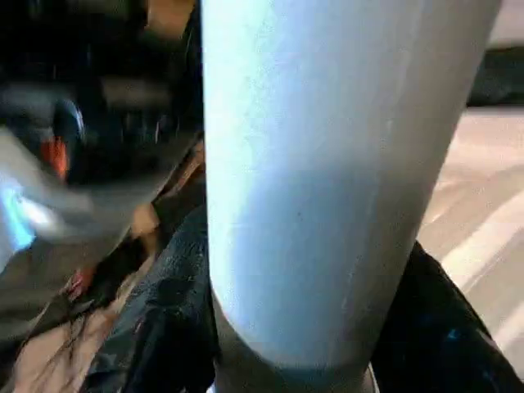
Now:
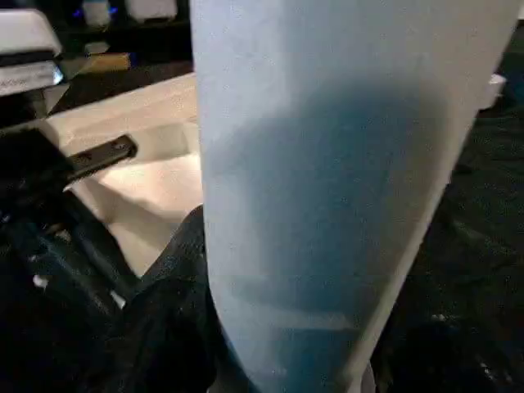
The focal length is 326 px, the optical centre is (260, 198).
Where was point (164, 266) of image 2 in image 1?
on the gripper
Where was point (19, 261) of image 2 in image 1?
out of view
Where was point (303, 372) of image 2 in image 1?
out of view
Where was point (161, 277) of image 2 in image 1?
on the gripper
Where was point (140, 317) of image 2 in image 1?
on the gripper
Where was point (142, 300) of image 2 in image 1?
on the gripper
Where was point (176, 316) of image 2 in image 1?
on the gripper
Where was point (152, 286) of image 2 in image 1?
on the gripper
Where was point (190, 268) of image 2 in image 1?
on the gripper
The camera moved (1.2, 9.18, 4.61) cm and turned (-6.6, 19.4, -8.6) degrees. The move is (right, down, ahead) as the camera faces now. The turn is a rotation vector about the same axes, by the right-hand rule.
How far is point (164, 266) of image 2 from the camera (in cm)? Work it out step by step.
Same point in image 1: it moves with the camera, so can't triangulate
Estimated depth ≈ 7.2 cm
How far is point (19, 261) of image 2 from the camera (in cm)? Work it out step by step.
Same point in image 1: out of view, so can't triangulate
Estimated depth ≈ 16.7 cm
